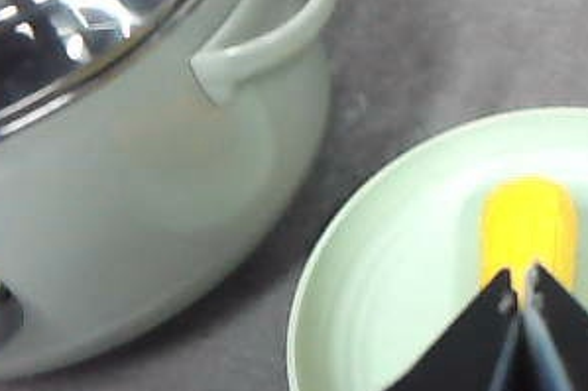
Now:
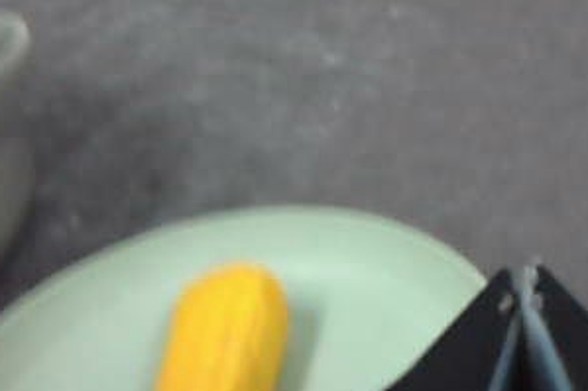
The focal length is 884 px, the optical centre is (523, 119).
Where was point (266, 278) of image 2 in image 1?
[552, 185]
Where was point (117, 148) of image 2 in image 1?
[383, 19]
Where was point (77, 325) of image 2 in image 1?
[391, 219]
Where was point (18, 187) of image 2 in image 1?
[322, 89]
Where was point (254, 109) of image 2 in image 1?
out of view
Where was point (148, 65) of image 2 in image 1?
out of view
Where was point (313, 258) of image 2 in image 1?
out of view
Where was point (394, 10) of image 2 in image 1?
out of view
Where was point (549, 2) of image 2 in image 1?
out of view
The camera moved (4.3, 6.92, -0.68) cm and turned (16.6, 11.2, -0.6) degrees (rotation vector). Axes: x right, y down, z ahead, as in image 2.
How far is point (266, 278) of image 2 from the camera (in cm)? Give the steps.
In image 1: (552, 185)
Lens distortion: small
Without the rotation = (552, 185) rotated by (-16.6, -11.2, 0.6) degrees = (370, 459)
Parallax in y = 459 − 278 = 181 px
Pixels from centre = 459 − 119 = 340 px
Depth = (focal length × move down − pixels from centre × move ahead) / parallax = (884 × 6.92 − 340 × (-0.68)) / 181 = (6117.28 − (-231.2)) / 181 = 6348.48 / 181 = 35.1 cm
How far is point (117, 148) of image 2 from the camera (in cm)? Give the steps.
In image 1: (383, 19)
Lens distortion: small
Without the rotation = (383, 19) rotated by (-16.6, -11.2, 0.6) degrees = (194, 277)
Parallax in y = 277 − 148 = 129 px
Pixels from centre = 277 − 119 = 158 px
Depth = (focal length × move down − pixels from centre × move ahead) / parallax = (884 × 6.92 − 158 × (-0.68)) / 129 = (6117.28 − (-107.44)) / 129 = 6224.72 / 129 = 48.3 cm
